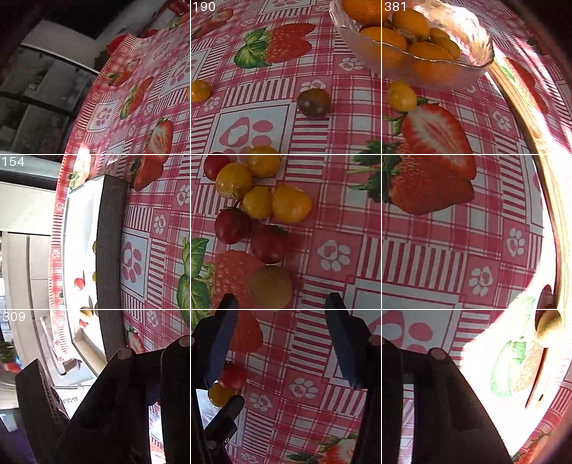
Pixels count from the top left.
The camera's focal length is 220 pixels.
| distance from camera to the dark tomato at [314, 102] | 0.117 meters |
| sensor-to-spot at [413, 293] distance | 0.107 meters |
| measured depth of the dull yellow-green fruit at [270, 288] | 0.118 meters |
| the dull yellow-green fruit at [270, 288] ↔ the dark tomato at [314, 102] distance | 0.116 meters |
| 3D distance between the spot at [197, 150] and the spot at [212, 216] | 0.066 meters |
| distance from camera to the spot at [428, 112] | 0.104 meters |
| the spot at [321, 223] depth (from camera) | 0.130 meters |
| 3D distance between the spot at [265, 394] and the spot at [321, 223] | 0.131 meters |
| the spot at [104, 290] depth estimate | 0.189 meters |
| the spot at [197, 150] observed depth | 0.171 meters |
